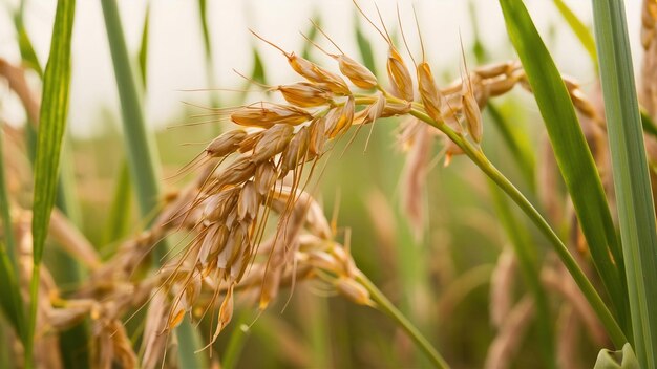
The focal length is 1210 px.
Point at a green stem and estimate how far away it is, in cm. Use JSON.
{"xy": [538, 222], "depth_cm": 14.0}
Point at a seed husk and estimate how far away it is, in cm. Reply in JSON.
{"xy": [270, 115], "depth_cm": 13.1}
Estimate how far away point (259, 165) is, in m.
0.129
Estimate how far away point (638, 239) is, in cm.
13.8
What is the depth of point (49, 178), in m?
0.170
